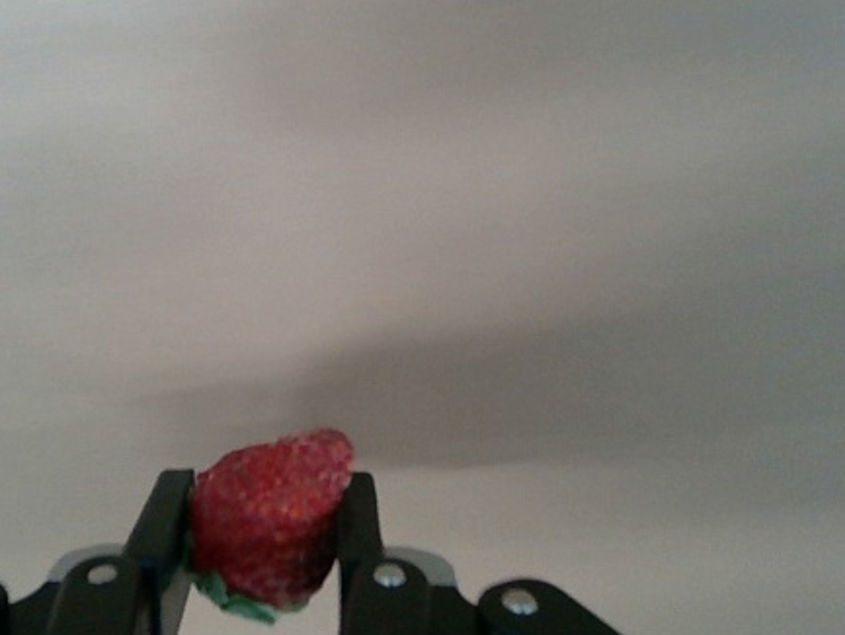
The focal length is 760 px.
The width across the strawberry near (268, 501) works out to 2.7 centimeters.
